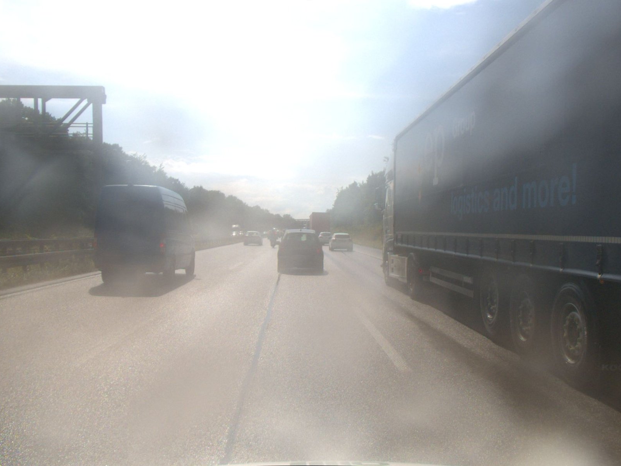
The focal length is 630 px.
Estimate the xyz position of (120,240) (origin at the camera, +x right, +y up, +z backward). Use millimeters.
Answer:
(-4827, -182, -15894)

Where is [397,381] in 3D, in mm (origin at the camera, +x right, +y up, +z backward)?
(922, -1498, -6675)

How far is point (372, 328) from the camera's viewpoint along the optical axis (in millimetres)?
10175

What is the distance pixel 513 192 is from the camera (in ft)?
26.1

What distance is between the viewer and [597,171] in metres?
5.87

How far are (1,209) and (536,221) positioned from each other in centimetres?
8013

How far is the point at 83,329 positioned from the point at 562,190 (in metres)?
7.13

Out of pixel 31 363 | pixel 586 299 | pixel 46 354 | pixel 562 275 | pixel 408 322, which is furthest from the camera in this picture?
pixel 408 322

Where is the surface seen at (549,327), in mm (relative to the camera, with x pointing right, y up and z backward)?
(2748, -1038, -7238)

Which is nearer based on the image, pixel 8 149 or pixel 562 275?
pixel 562 275

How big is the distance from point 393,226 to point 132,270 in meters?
7.11

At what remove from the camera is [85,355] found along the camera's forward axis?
304 inches

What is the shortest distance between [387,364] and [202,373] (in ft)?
7.11

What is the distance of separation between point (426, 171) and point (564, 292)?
6.81m

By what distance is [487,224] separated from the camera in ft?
29.9

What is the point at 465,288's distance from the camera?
36.8 feet

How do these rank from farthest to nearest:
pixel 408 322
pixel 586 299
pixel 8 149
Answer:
1. pixel 8 149
2. pixel 408 322
3. pixel 586 299

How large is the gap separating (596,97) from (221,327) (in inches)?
259

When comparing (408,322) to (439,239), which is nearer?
(408,322)

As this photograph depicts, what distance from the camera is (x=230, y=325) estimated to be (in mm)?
10265

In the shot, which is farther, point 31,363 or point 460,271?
point 460,271

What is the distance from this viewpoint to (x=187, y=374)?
266 inches

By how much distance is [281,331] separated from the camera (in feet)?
32.4
